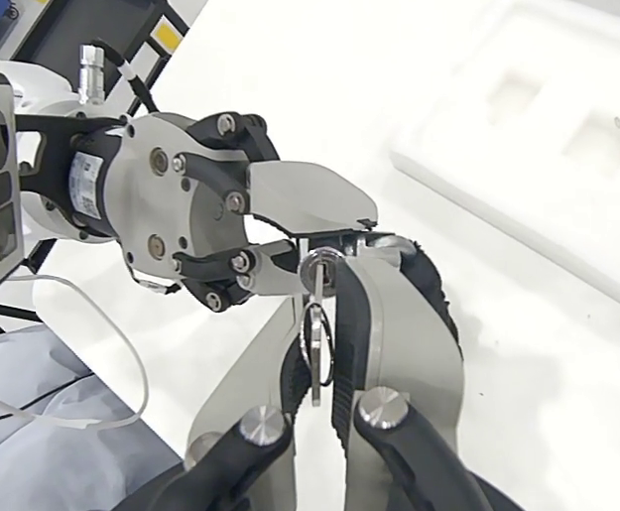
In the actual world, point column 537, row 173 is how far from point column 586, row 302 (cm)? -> ~12.0 cm
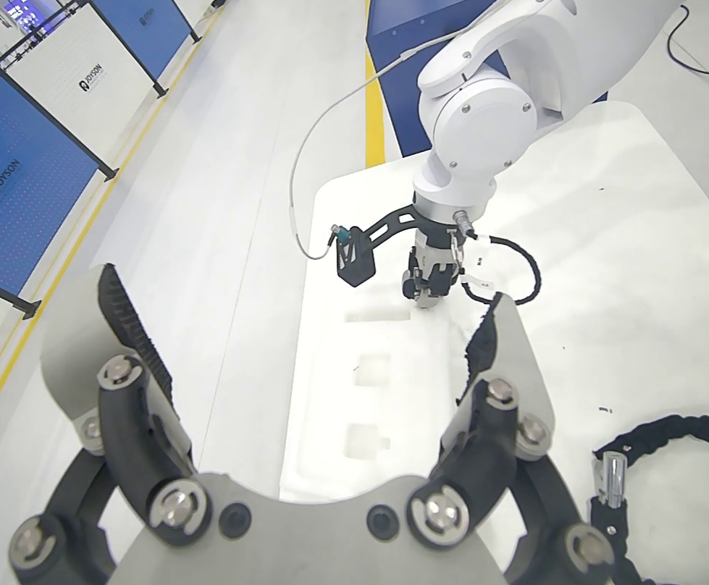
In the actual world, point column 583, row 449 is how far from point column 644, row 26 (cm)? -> ~38.6 cm
